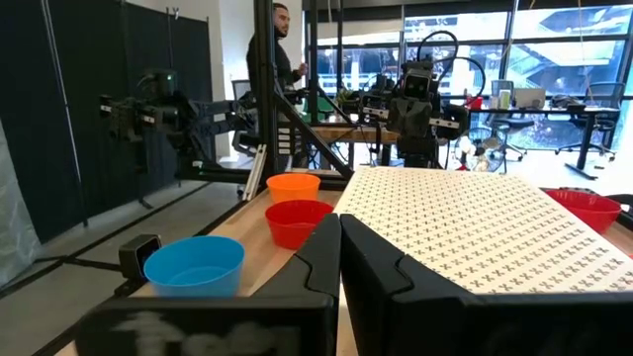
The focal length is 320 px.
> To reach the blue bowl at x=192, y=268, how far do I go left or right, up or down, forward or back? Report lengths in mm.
left 179mm / down 215mm / forward 270mm
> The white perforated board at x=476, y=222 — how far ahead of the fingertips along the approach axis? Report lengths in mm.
approx. 146mm
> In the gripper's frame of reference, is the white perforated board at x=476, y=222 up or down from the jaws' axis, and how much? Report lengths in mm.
down 77mm
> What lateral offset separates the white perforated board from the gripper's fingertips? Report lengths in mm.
right 126mm
